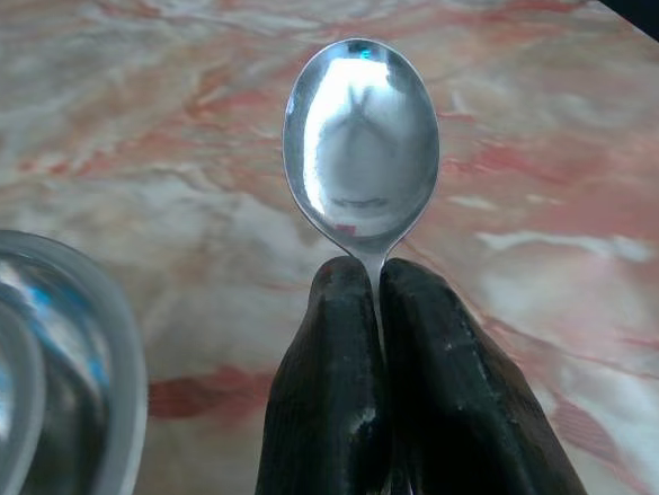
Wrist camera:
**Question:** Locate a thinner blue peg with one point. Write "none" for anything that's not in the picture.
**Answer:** none

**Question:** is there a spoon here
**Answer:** yep

